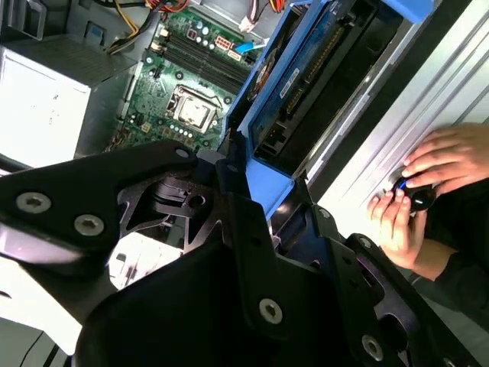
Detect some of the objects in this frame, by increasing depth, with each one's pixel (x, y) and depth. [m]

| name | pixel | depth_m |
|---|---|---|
| blue plastic bracket | [269, 186] | 0.142 |
| green motherboard | [190, 75] | 0.414 |

